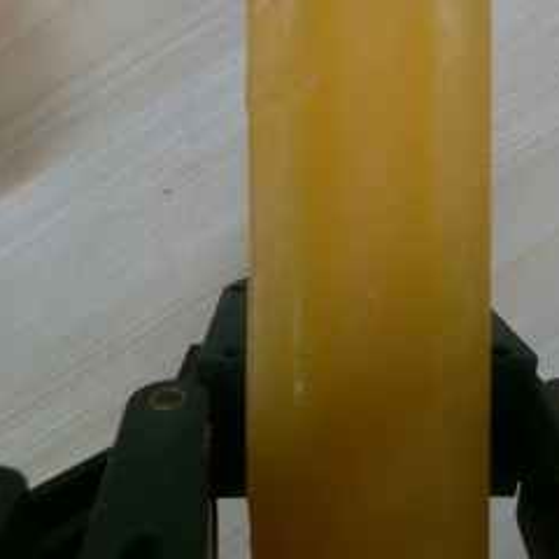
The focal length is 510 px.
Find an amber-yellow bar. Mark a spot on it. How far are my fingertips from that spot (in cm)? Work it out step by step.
Where the fingertips would meet: pixel (348, 308), depth ≈ 11.2 cm
Amber-yellow bar: pixel (369, 68), depth ≈ 6.4 cm
Forward = object depth - fingertip depth = 6.4 - 11.2 = -4.8 cm
Right of the fingertips ≈ -0.2 cm
Down from the fingertips ≈ -3.3 cm
Distance = √(forward² + right² + down²) = √((-4.8)² + (-0.2)² + (-3.3)²) = 5.8 cm
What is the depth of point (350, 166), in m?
0.064
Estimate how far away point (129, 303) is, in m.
0.161
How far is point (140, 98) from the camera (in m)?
0.160
